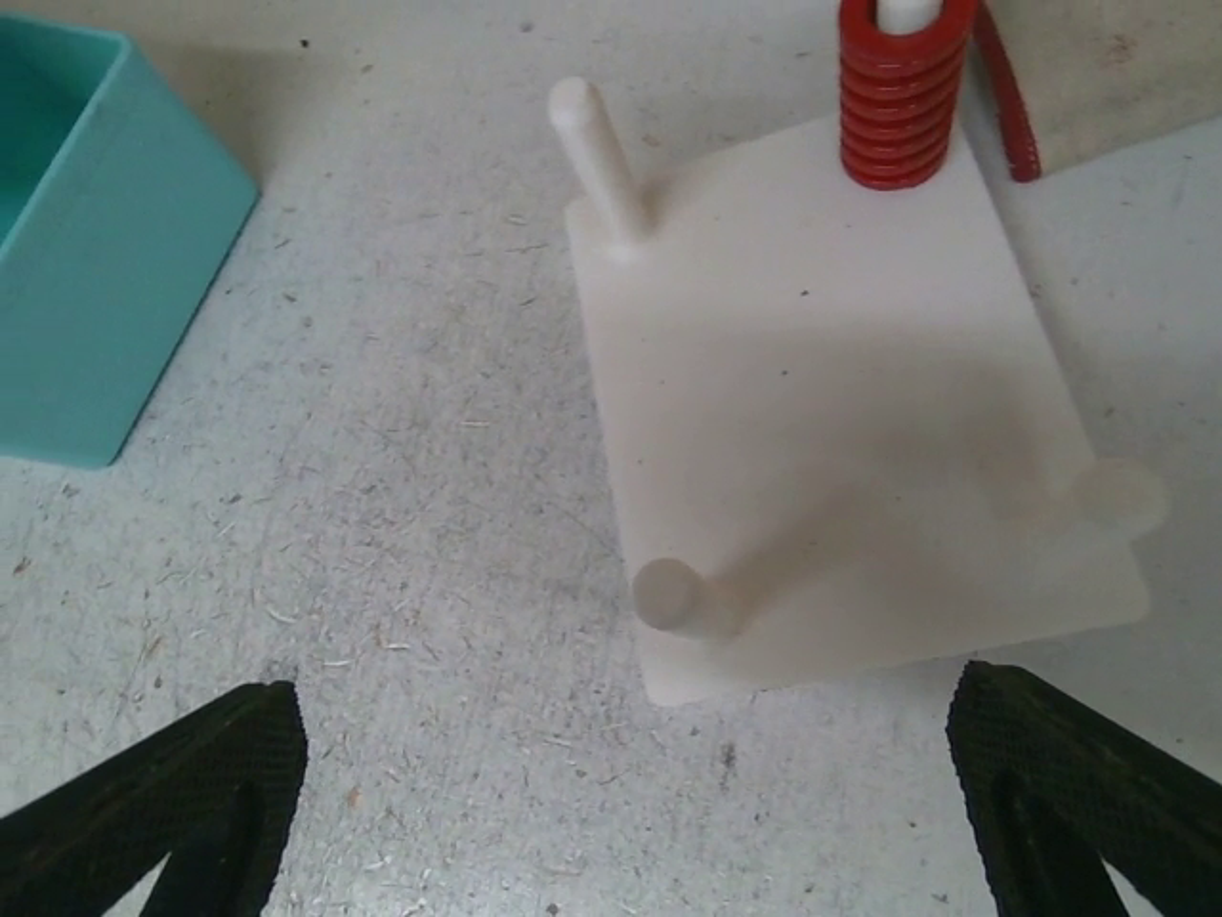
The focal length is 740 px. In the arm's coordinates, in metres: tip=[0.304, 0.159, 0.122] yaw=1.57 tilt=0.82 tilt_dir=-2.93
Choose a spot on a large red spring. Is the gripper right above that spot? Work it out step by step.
Large red spring: pixel (898, 77)
Spot straight below the gripper: (713, 710)
Offset right in the picture: about 0.056 m
Offset up in the picture: about 0.139 m
Picture right, in the arm's axes = (cos(yaw), sin(yaw)) = (cos(1.57), sin(1.57)) = (0.001, 1.000)
Picture up, in the arm's axes = (-sin(yaw), cos(yaw)) = (-1.000, 0.001)
Move = offset right * picture right + offset up * picture up = 0.056 * (0.001, 1.000) + 0.139 * (-1.000, 0.001) = (-0.139, 0.056) m
Target = tip + move = (0.304, 0.159) + (-0.139, 0.056) = (0.165, 0.215) m
Distance to move = sqrt((-0.139)^2 + 0.056^2) = 0.150 m
Lined up (within 0.02 m)? 0.150 >= 0.02, so no
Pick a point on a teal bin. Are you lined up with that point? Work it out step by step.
Teal bin: pixel (125, 201)
Spot straight below the gripper: (713, 710)
Offset right in the picture: about -0.191 m
Offset up in the picture: about 0.166 m
Picture right, in the arm's axes = (cos(yaw), sin(yaw)) = (cos(1.57), sin(1.57)) = (0.001, 1.000)
Picture up, in the arm's axes = (-sin(yaw), cos(yaw)) = (-1.000, 0.001)
Move = offset right * picture right + offset up * picture up = -0.191 * (0.001, 1.000) + 0.166 * (-1.000, 0.001) = (-0.166, -0.191) m
Target = tip + move = (0.304, 0.159) + (-0.166, -0.191) = (0.138, -0.032) m
Distance to move = sqrt((-0.166)^2 + (-0.191)^2) = 0.253 m
Lined up (within 0.02 m)? 0.253 >= 0.02, so no
